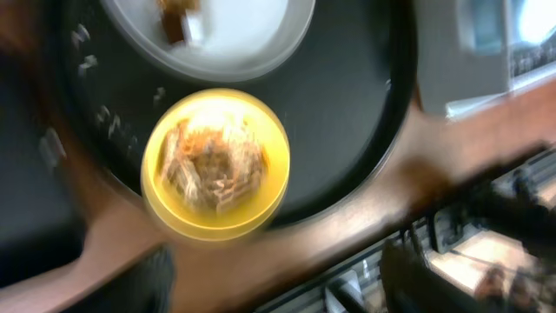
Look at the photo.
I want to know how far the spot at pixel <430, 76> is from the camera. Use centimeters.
About 34.4 centimeters.

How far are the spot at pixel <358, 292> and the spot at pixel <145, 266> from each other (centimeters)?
32.8 centimeters or so.

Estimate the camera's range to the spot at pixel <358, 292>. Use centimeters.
Somewhere near 34.3 centimeters.

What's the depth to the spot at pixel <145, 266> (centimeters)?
Depth: 7.6 centimeters.

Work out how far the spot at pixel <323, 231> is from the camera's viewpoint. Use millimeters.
It's 343 millimeters away.

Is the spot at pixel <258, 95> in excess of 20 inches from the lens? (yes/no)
no

